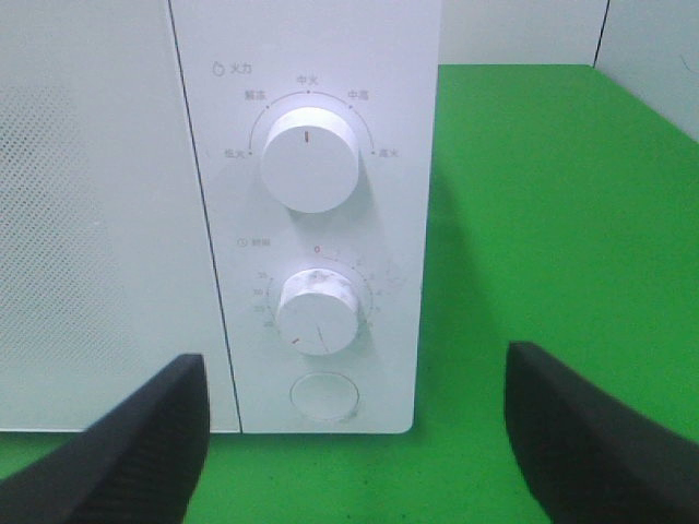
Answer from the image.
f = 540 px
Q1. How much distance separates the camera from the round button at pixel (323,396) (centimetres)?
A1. ~28.3 centimetres.

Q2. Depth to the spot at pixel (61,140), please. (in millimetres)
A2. ~213 millimetres.

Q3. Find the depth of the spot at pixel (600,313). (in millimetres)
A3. ~405 millimetres.

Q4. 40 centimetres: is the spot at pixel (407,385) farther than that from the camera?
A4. No.

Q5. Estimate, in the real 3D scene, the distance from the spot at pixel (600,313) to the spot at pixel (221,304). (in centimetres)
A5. ~28.8 centimetres.

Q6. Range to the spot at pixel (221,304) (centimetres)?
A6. ~25.5 centimetres.

